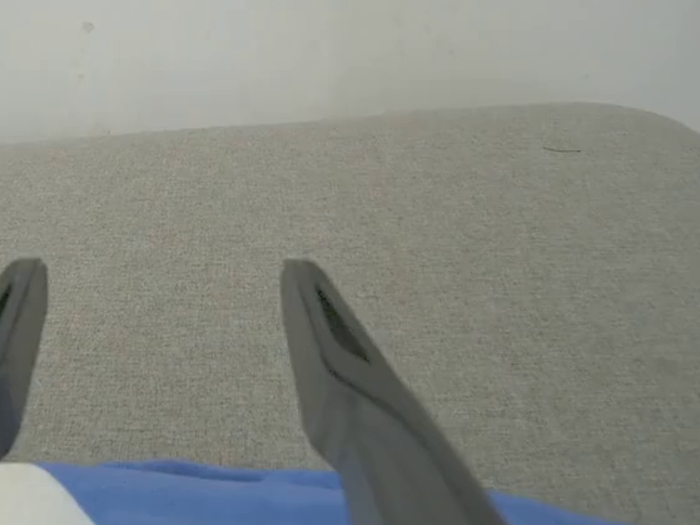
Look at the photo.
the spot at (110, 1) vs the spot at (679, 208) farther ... The spot at (110, 1)
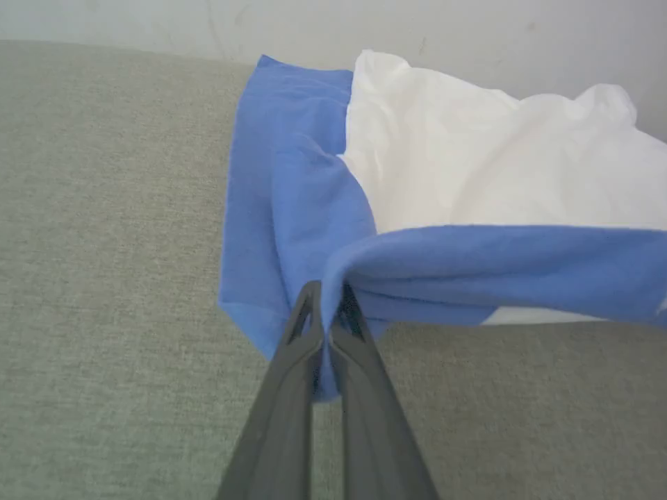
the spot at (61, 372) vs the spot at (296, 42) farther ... The spot at (296, 42)
